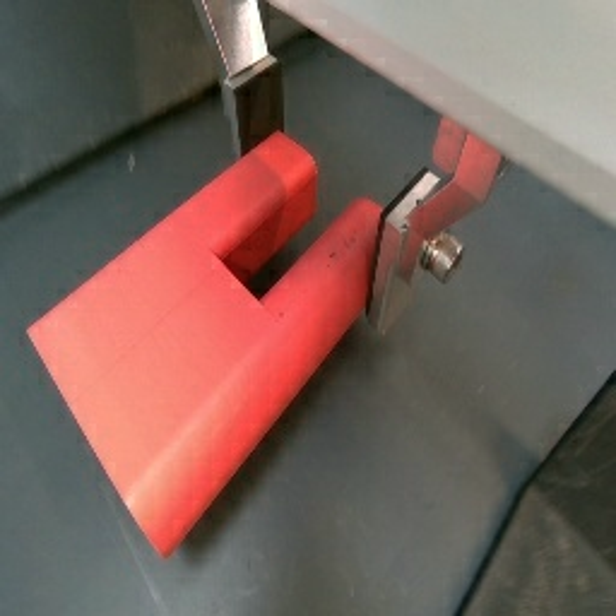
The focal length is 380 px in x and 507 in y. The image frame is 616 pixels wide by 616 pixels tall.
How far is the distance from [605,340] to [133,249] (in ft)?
0.610

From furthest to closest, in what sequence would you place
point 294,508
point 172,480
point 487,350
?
1. point 487,350
2. point 294,508
3. point 172,480

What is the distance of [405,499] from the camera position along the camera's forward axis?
123 millimetres

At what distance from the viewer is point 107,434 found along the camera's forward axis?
0.323ft

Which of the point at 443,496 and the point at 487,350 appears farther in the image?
the point at 487,350

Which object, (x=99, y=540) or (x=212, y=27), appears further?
(x=212, y=27)

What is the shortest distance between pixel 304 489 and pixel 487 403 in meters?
0.072

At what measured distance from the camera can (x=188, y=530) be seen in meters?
0.105

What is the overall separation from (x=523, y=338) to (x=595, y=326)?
0.033 meters

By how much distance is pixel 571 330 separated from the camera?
0.506 feet

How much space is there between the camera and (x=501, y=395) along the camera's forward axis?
14.0 cm

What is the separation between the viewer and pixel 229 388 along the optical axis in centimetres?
10.7

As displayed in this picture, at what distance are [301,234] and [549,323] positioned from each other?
4.29 inches

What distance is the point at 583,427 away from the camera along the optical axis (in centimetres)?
11.1

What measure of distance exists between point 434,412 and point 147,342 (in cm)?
10.0

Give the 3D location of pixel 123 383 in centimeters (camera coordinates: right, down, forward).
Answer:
(-5.0, 1.6, 10.5)

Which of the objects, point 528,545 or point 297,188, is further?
point 297,188

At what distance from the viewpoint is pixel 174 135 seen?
20.0cm

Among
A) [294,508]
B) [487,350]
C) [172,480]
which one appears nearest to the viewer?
[172,480]

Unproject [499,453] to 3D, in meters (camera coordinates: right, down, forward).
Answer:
(0.069, 0.038, 0.130)

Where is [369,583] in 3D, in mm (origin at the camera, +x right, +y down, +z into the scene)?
(21, 62, 112)

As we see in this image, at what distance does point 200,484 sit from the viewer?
101 millimetres
